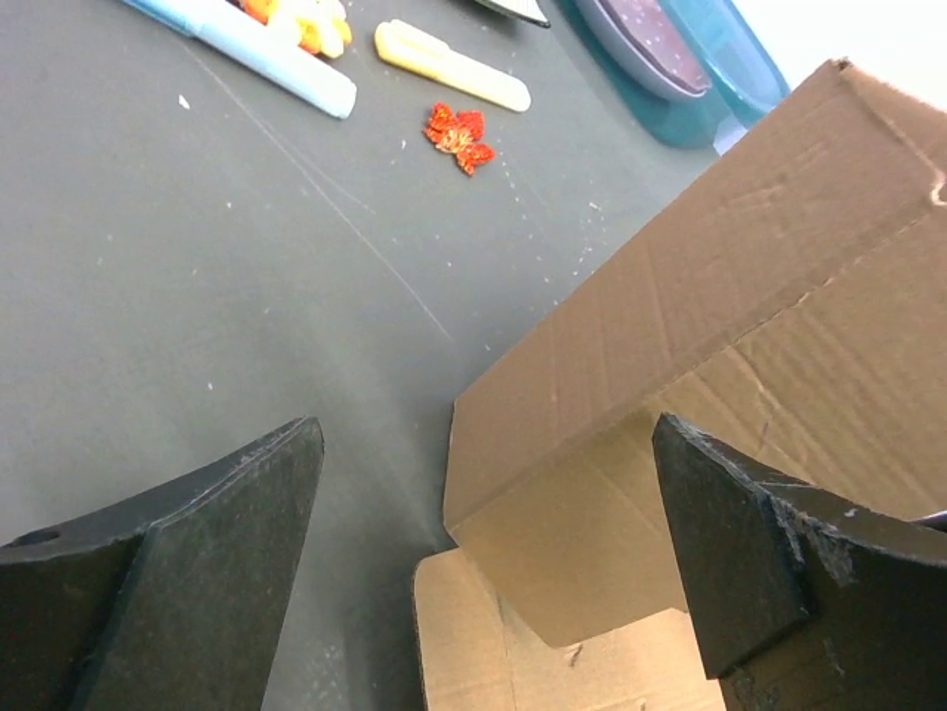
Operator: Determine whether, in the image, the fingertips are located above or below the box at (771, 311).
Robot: Below
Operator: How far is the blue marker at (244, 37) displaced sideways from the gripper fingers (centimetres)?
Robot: 11.0 cm to the left
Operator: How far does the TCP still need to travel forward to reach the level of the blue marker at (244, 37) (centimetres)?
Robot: 19.4 cm
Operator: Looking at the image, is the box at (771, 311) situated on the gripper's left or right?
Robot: Right
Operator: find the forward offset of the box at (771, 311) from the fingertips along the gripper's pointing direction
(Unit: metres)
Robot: 0.010 m
